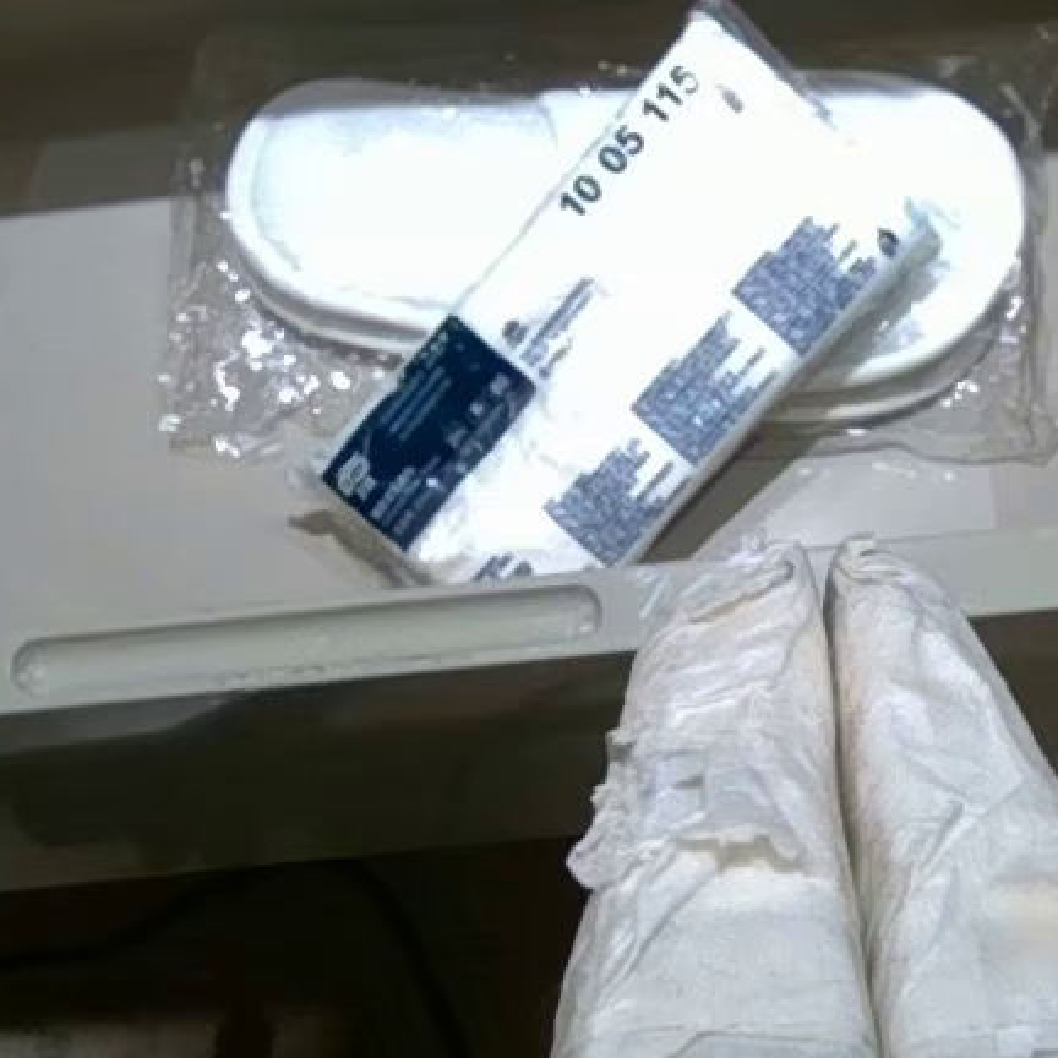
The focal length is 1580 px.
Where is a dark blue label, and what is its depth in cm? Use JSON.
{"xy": [397, 468], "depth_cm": 48.1}
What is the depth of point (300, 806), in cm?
38.5
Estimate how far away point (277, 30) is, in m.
0.539
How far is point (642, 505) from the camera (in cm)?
46.9
